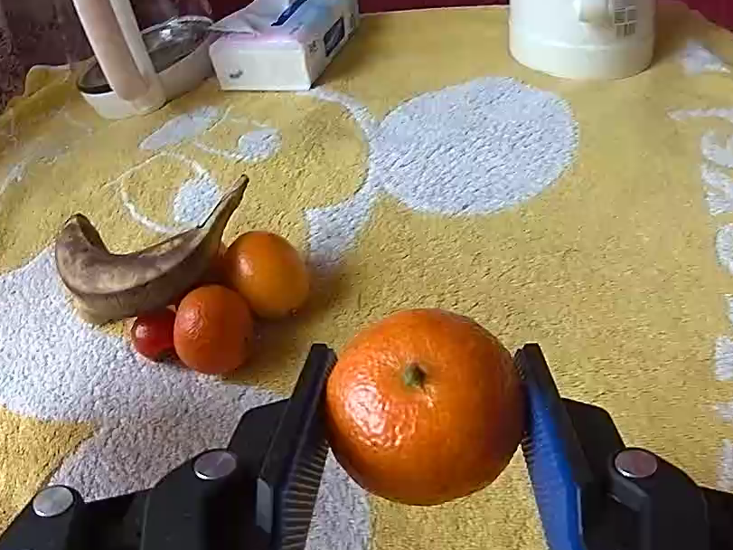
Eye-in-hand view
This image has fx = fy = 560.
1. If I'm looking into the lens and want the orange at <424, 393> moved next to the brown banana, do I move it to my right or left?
right
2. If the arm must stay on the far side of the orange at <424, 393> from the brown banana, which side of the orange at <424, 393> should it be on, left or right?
right
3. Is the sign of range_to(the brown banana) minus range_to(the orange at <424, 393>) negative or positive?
positive
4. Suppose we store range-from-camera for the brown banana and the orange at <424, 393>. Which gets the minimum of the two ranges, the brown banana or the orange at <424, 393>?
the orange
